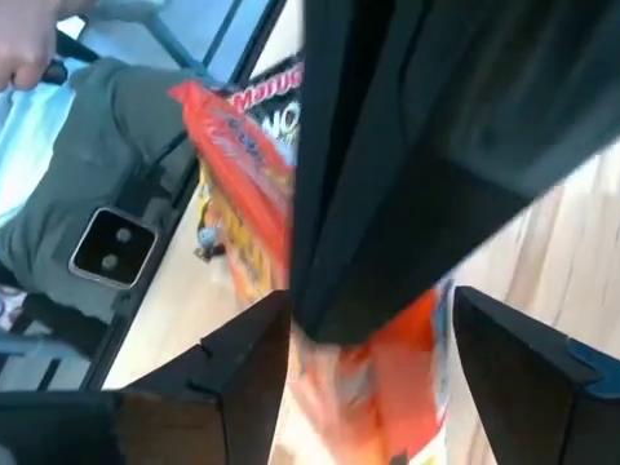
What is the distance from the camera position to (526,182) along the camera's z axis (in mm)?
51

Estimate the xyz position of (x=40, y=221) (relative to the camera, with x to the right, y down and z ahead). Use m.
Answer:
(-0.387, -0.016, 0.623)

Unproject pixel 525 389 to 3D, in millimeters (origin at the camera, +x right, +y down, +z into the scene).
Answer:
(37, 27, 69)

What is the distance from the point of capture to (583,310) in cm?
14.8

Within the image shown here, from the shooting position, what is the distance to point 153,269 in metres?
0.285

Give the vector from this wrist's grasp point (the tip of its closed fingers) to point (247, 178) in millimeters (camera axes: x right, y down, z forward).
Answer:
(-34, -33, 7)

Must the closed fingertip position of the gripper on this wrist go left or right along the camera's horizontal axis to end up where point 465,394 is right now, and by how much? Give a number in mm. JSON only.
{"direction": "right", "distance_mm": 44}

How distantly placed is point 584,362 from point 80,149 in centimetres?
68.3

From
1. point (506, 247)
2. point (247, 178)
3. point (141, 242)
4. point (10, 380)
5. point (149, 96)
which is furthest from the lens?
point (10, 380)

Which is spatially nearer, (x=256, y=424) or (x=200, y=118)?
(x=256, y=424)

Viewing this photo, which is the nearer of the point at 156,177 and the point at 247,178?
the point at 247,178

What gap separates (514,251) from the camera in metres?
0.169

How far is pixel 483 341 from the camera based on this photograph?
0.083 meters

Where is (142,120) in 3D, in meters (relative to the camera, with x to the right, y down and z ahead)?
(-0.238, -0.160, 0.613)

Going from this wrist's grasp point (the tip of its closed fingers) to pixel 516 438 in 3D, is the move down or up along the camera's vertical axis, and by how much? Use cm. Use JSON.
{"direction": "down", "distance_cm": 1.8}

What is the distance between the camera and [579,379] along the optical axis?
0.058m

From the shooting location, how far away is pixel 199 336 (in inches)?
9.68

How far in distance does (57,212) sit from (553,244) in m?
0.645

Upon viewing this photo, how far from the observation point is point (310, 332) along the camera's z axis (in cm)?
6.4

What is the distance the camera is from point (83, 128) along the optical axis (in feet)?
2.060

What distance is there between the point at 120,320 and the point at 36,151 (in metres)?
0.496

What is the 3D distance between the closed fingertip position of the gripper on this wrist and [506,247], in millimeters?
92

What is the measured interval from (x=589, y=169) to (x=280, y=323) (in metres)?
0.150

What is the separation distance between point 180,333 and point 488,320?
21.2 cm

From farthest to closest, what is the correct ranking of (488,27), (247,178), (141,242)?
(141,242)
(247,178)
(488,27)

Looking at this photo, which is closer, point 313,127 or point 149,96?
point 313,127

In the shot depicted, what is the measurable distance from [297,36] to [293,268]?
282 millimetres
